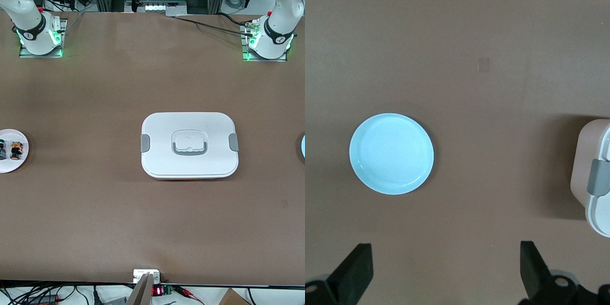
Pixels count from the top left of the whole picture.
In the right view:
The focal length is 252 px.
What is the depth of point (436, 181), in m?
0.589
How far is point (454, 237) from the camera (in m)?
0.621
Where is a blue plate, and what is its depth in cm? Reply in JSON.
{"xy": [392, 153], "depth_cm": 56.8}
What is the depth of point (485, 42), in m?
0.527
